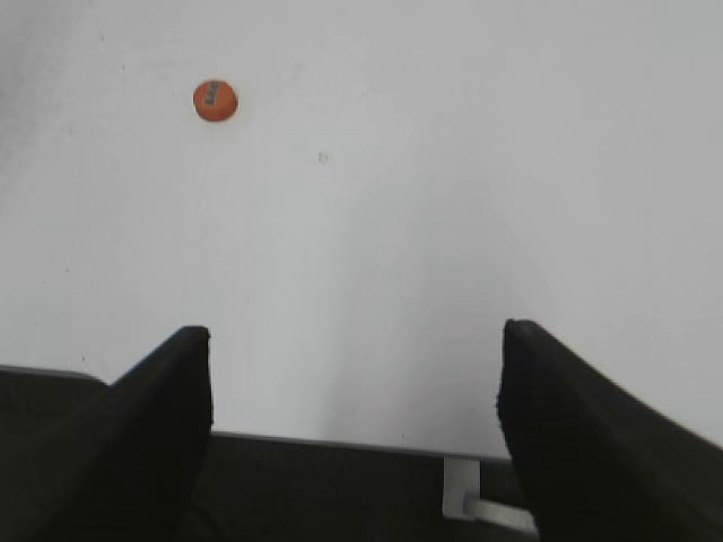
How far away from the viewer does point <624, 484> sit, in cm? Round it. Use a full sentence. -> Looking through the camera, point <624, 484> is about 7 cm away.
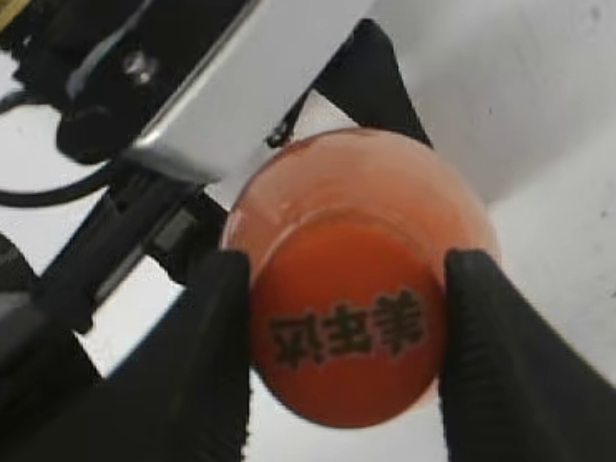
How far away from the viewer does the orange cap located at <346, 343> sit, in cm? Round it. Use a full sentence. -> Looking through the camera, the orange cap located at <346, 343> is about 12 cm away.
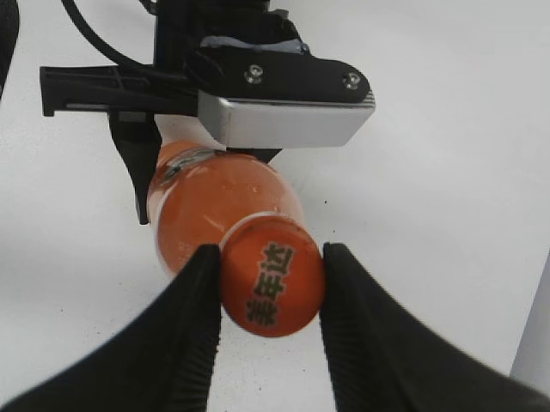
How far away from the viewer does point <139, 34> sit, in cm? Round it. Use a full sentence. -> Looking through the camera, point <139, 34> is about 31 cm away.
